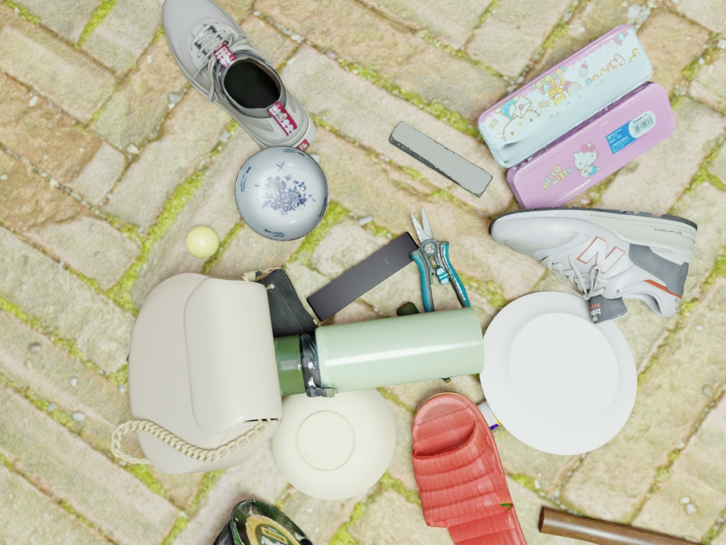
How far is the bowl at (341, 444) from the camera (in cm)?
79.6
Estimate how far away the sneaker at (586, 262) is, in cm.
79.3
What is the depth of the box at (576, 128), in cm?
81.5
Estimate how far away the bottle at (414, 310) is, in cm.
82.6
